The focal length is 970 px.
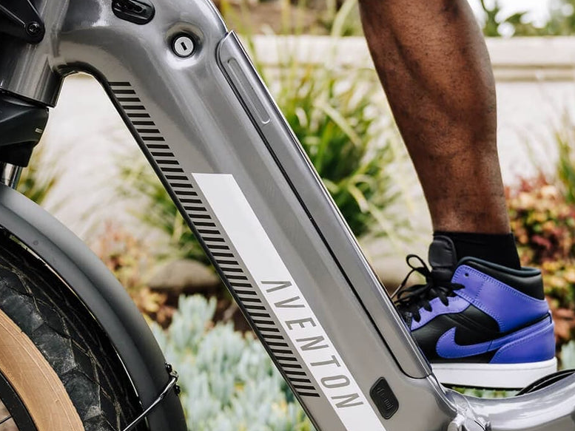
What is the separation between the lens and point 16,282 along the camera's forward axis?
1.33 meters

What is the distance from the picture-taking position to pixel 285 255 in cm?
133

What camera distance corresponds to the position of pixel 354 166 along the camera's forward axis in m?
3.70

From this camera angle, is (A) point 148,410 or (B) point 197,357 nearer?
(A) point 148,410

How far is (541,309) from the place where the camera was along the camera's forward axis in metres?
1.48

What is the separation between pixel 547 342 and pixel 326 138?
220 centimetres

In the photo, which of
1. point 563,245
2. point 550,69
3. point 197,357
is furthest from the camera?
point 550,69

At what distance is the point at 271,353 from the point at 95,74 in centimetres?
45

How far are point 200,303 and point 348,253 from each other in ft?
6.04

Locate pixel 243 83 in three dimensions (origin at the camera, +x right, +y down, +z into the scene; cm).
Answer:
(-6, -18, 132)

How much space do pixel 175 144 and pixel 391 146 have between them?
98.1 inches

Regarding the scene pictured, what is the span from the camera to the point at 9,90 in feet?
4.29

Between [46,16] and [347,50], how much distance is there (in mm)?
2721

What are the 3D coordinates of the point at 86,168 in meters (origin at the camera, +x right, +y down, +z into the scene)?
(-0.82, -0.19, 4.03)

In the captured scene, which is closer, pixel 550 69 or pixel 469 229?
pixel 469 229

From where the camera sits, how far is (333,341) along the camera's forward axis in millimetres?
1345

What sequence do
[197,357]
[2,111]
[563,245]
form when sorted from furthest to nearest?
[563,245] → [197,357] → [2,111]

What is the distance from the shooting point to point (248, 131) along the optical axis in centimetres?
132

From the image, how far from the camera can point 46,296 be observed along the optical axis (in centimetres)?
134

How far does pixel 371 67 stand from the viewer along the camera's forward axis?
3755mm

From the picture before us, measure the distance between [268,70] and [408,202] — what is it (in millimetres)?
783

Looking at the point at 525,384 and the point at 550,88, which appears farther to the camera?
the point at 550,88

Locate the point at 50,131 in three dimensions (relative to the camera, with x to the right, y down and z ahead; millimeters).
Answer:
(-958, -338, 3998)
